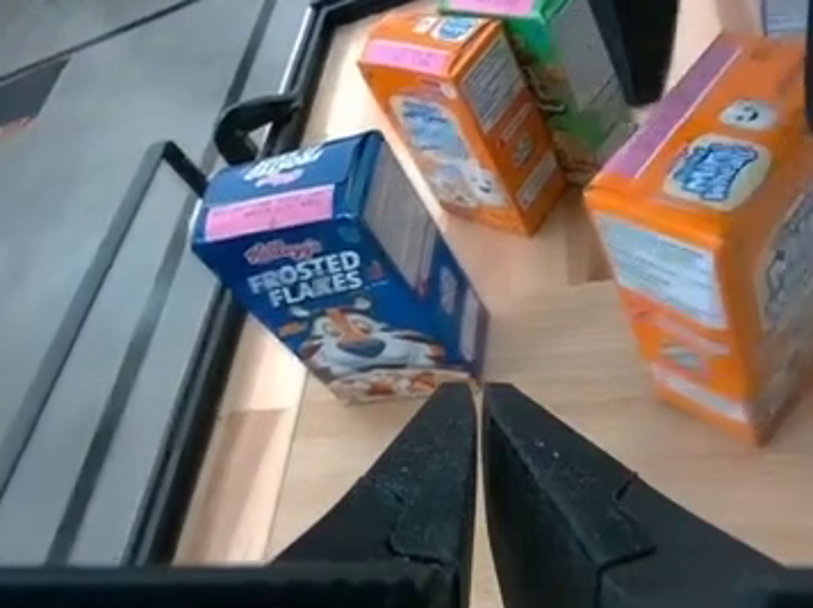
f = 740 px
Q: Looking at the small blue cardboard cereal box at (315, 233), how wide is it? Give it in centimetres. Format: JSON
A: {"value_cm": 8.0}
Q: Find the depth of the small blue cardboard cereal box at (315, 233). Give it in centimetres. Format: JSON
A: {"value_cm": 25.3}
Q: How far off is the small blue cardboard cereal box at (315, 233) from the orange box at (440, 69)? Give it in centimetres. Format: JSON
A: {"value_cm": 13.5}
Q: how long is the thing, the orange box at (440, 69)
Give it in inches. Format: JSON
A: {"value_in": 5.3}
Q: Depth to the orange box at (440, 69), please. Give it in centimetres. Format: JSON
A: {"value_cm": 34.7}
